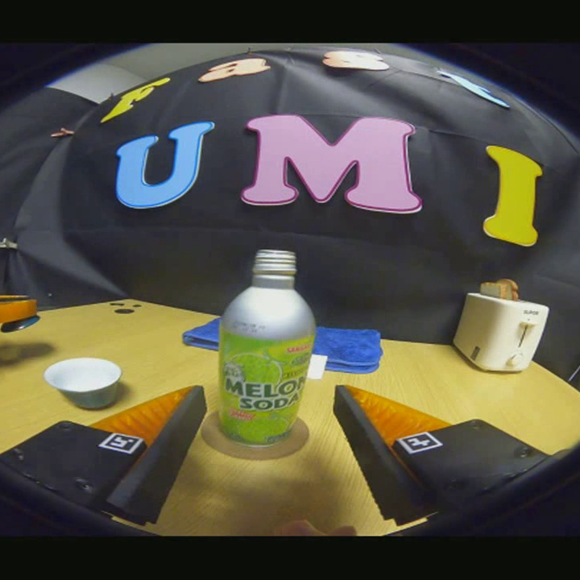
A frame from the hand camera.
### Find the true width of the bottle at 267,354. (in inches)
The bottle at 267,354: about 2 in.

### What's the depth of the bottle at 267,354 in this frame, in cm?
The depth is 14 cm.

